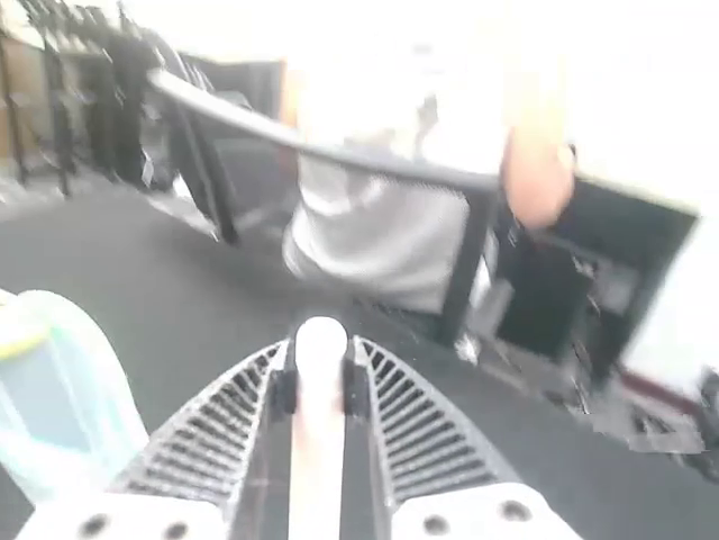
What's the depth to the stick at (318, 449)? A rough figure will do.
=> Relative to the camera, the stick at (318, 449) sits at a depth of 131 mm.
Which sits closer to the camera, the spot at (603, 519) or the spot at (18, 278), in this frame?
=> In the comparison between the spot at (603, 519) and the spot at (18, 278), the closer to the camera is the spot at (603, 519).
Which is the far one, the spot at (199, 485) or the spot at (72, 293)?
=> When the spot at (199, 485) and the spot at (72, 293) are compared by camera distance, the farther is the spot at (72, 293).
From the camera's point of view, how much farther is the spot at (285, 443) than the spot at (434, 457)? A rough figure will do.
=> The spot at (285, 443) is farther from the camera than the spot at (434, 457) by 321 mm.
So how far is the stick at (318, 449) from the spot at (439, 441)? A rough figure will do.
=> The stick at (318, 449) and the spot at (439, 441) are 49 mm apart.
